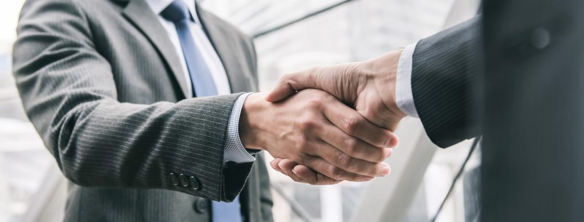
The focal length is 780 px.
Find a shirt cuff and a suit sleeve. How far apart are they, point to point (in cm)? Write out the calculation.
Shirt cuff: at (405, 82), depth: about 88.0 cm
Suit sleeve: at (448, 82), depth: about 80.3 cm
Difference in the image plane: about 3.3 cm
Depth difference = 88.0 - 80.3 = 7.7 cm
Distance = sqrt(difference in the image plane^2 + depth difference^2) = sqrt(3.3^2 + 7.7^2) = 8.4 cm
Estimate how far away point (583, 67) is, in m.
0.50
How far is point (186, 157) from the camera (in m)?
1.02
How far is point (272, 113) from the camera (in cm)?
101.4
